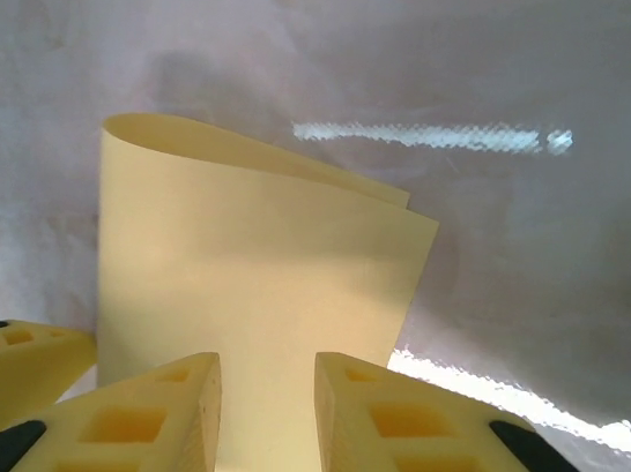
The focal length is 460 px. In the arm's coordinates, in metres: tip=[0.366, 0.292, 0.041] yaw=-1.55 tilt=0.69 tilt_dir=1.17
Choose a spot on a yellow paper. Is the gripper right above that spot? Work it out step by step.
Yellow paper: at (257, 254)
Going straight down, the gripper lands at: (328, 329)
Offset right in the image ≈ -0.017 m
Offset up in the image ≈ 0.019 m
Image right, in the arm's axes = (cos(yaw), sin(yaw)) = (cos(-1.55), sin(-1.55)) = (0.021, -1.000)
Image up, in the arm's axes = (-sin(yaw), cos(yaw)) = (1.000, 0.021)
Move = offset right × image right + offset up × image up = -0.017 × (0.021, -1.000) + 0.019 × (1.000, 0.021) = (0.019, 0.017) m
Target = tip + move = (0.366, 0.292) + (0.019, 0.017) = (0.385, 0.309) m
Length of the move = √(0.019² + 0.017²) = 0.025 m
Lined up (within 0.02 m)? 0.025 ≥ 0.02, so no
